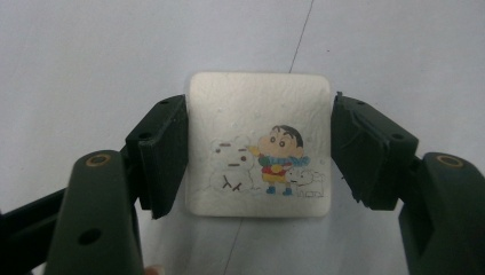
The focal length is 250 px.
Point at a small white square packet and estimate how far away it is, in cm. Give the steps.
Pixel: (257, 169)
Edges: (258, 216), (260, 74)
Apparent size = sqrt((260 - 258)**2 + (216 - 74)**2) = 142 px
Real size ~ 5.2 cm
Distance = focal length * real size / apparent size = 250 * 5.2 / 142 = 9.2 cm
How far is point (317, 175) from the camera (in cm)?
8.9
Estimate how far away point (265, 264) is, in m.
0.10
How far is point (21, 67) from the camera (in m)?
0.11
